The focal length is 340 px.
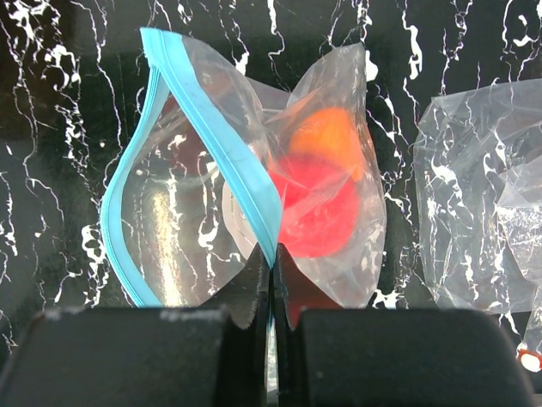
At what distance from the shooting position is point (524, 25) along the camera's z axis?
1.094 feet

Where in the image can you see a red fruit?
(319, 215)

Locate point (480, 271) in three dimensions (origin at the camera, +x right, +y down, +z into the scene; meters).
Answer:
(0.229, 0.075, 0.361)

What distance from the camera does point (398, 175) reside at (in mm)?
354

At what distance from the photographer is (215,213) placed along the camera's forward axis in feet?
1.19

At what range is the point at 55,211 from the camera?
0.37 meters

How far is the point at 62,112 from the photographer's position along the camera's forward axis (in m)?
0.36

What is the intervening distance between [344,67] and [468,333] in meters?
0.35

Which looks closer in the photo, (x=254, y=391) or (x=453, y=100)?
(x=254, y=391)

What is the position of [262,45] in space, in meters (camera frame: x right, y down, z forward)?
(-0.009, -0.162, 0.343)

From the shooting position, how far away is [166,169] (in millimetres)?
360

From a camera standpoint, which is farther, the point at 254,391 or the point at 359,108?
the point at 359,108

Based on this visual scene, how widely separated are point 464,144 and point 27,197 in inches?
18.61

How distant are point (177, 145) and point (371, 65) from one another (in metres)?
0.22

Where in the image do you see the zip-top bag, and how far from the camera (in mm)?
[169,220], 367 mm

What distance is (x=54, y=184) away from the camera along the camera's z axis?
0.36 meters

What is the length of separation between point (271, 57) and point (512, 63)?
0.25 metres

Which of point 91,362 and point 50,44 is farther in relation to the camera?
point 50,44

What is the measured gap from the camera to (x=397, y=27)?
0.34m
